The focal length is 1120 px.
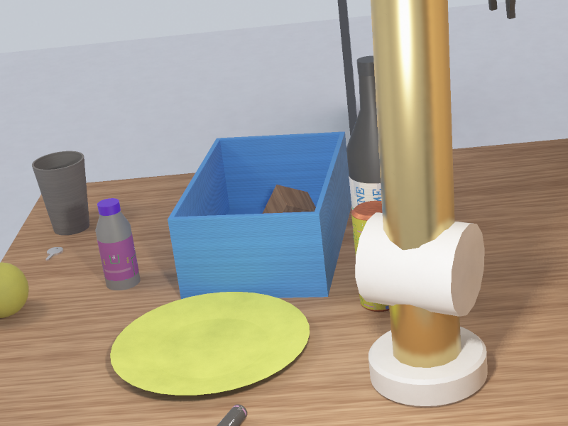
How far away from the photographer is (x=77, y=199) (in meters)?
1.728

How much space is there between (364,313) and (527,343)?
214 mm

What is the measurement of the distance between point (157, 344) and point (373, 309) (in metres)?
0.274

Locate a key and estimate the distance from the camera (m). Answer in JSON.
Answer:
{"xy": [54, 252], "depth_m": 1.687}

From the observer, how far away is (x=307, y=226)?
4.686 ft

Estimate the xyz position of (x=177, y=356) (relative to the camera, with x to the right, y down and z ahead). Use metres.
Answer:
(-0.130, 0.175, 1.361)

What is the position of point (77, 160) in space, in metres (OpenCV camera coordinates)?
(-0.324, -0.083, 1.757)

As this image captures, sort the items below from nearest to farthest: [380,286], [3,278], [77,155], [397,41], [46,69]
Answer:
[397,41]
[380,286]
[3,278]
[77,155]
[46,69]

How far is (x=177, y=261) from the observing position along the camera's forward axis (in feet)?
4.858

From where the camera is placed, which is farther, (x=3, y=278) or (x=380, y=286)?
(x=3, y=278)

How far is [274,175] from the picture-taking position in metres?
1.729

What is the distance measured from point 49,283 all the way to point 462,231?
68.6 centimetres

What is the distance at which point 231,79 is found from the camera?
16.865ft

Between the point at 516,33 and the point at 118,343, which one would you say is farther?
the point at 516,33

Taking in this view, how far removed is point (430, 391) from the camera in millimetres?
1197

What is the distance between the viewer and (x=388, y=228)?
117.7 centimetres

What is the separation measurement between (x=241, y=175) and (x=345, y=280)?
1.038ft

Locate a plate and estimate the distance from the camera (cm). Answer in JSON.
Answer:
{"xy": [209, 343], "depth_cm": 138.2}

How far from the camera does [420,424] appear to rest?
1.182m
